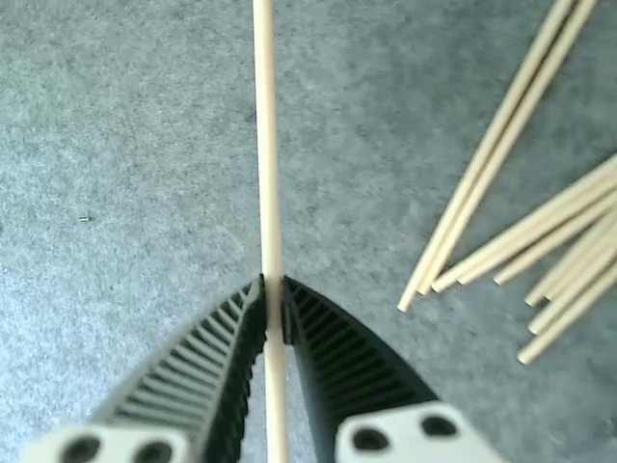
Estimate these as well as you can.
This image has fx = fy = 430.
The spot at (x=604, y=306) is how far from the camera? Report lengths in cm. Leave out the unit. -> 21.6
What is the Euclidean distance between the spot at (x=76, y=271) and the spot at (x=56, y=116)? Report lengths in cm. Leave out the unit. -> 9.8
What depth would a depth sensor at the camera report for the spot at (x=199, y=256)? Report lengths in cm. Leave out the unit. -> 26.1
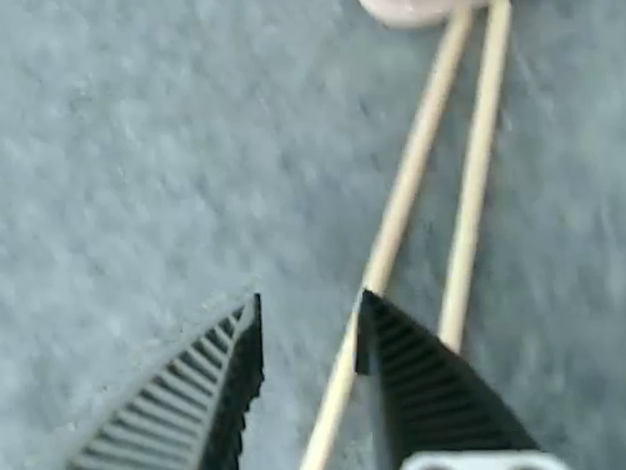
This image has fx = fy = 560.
The spot at (x=141, y=119) is how far from the camera? Report lengths in cm. Leave out the unit. -> 19.1
What is the Euclidean distance between the spot at (x=141, y=119) and the spot at (x=419, y=119)? Report lengths in cm. Leave out the unit. -> 9.3
What depth would a depth sensor at the camera report for the spot at (x=572, y=41)? Report lengths in cm. Leave out the unit. -> 16.1
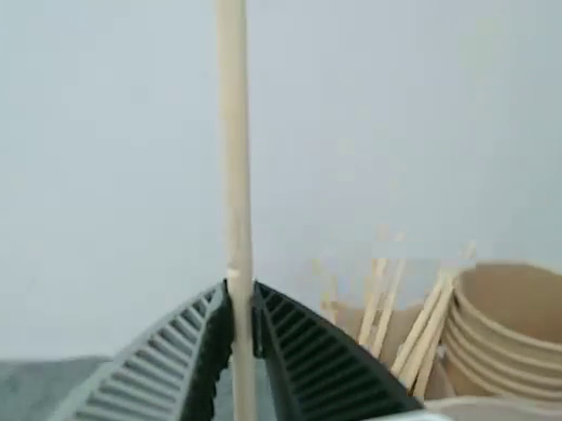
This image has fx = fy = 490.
The spot at (x=344, y=96) is how far from the camera? Report lengths in cm. Leave out the unit. -> 38.3
What is the Euclidean distance between the spot at (x=478, y=187) and the spot at (x=378, y=197)? Report lengths in cm. Leave out the unit. -> 8.9
What depth would a depth sensor at the camera report for the spot at (x=209, y=58)? Report lengths in cm. Leave out the unit. -> 36.7
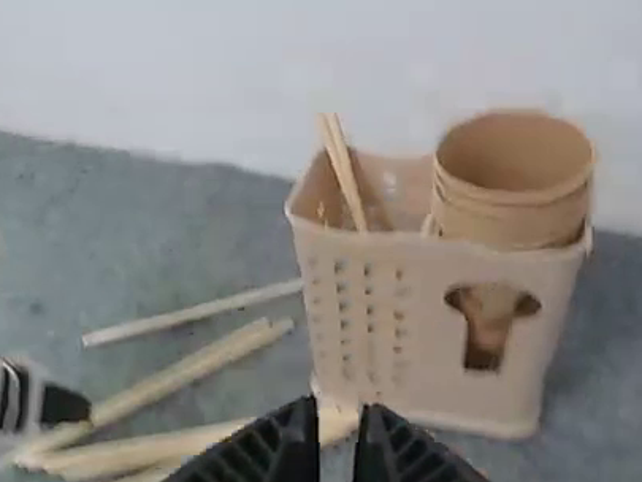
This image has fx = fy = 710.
The spot at (x=53, y=43) is how far from the camera? Report lengths in cm. Leave out the unit. -> 68.9
What is the Euclidean distance between the spot at (x=19, y=252) and the spot at (x=270, y=476)? Report lengths in cm. Leave out the unit. -> 59.0
What depth would a depth sensor at the camera report for the spot at (x=270, y=476)? Report lengths in cm. Leave out the unit. -> 10.5
